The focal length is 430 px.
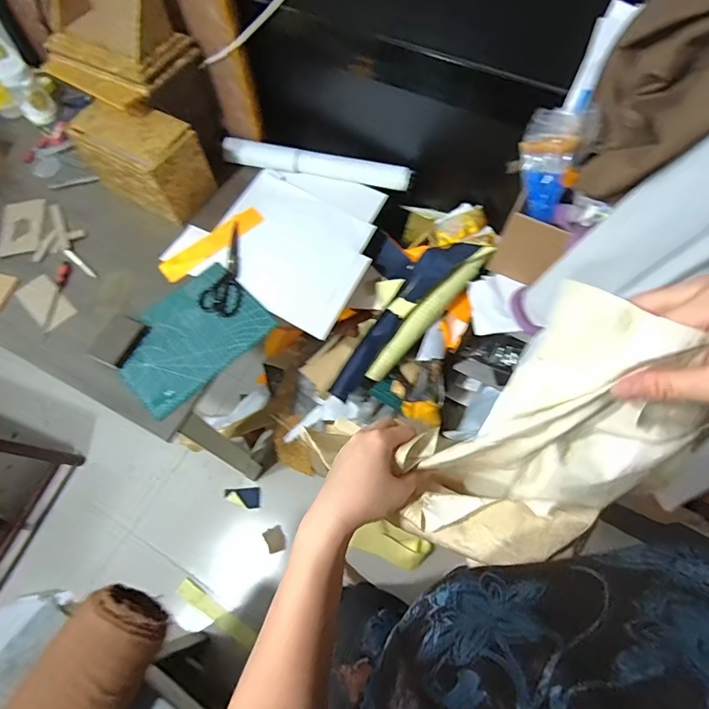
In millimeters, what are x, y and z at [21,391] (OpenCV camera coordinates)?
(-1202, 135, 1562)

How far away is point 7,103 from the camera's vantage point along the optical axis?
1.104 meters

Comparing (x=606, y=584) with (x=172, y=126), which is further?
(x=172, y=126)

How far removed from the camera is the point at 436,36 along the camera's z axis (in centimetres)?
72.4

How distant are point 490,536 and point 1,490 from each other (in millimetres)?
1650

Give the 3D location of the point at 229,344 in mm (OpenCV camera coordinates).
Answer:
(-250, -19, 862)

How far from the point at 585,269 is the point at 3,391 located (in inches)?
73.21

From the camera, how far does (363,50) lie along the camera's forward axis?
2.674ft

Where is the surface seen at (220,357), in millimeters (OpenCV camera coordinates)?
(-264, 6, 851)

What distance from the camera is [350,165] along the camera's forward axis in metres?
1.010

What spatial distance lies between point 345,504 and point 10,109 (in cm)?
137.5

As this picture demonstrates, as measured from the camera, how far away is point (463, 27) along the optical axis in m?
0.694

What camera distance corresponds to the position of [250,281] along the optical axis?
93.2 cm

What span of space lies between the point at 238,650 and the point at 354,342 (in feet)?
3.119

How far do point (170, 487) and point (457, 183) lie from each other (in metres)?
1.276

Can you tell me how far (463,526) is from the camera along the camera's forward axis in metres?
0.412

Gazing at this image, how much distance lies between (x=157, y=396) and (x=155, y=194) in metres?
0.432

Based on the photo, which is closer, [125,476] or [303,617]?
[303,617]

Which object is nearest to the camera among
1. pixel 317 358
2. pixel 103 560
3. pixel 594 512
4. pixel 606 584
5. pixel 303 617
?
pixel 606 584

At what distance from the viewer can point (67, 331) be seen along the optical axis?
2.854 feet

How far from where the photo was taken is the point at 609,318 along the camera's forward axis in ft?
0.943

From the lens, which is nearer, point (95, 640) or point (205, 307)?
point (95, 640)

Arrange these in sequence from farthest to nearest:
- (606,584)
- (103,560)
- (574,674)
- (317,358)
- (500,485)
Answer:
1. (103,560)
2. (317,358)
3. (500,485)
4. (606,584)
5. (574,674)
